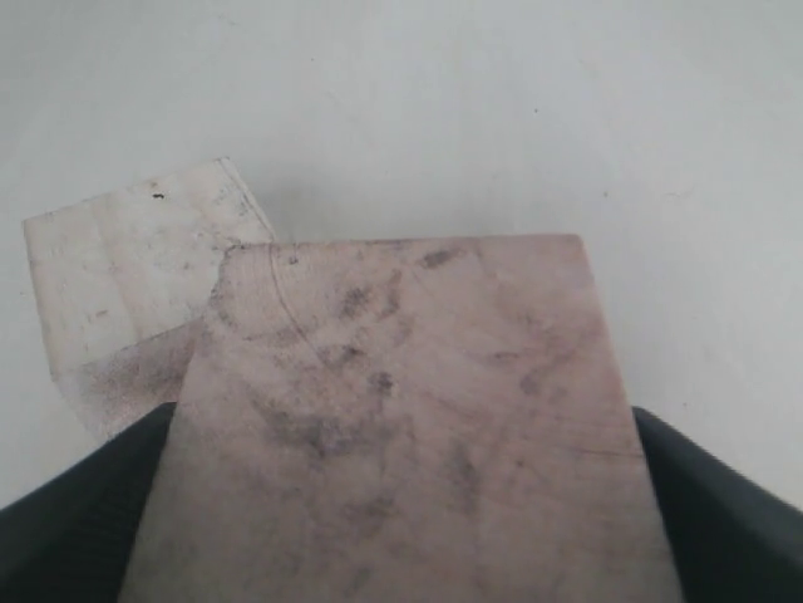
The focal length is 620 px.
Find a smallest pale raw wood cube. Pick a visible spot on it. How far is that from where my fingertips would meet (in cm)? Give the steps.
Where the fingertips would meet: pixel (396, 442), depth ≈ 12.0 cm
Smallest pale raw wood cube: pixel (403, 427), depth ≈ 9.2 cm
Ahead = object depth - fingertip depth = 9.2 - 12.0 = -2.8 cm
Right of the fingertips ≈ 0.1 cm
Down from the fingertips ≈ -1.0 cm
Total distance = √(ahead² + right² + down²) = √((-2.8)² + 0.1² + (-1.0)²) = 3.0 cm
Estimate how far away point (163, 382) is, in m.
0.152
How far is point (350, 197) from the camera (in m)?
0.267
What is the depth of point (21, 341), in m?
0.219
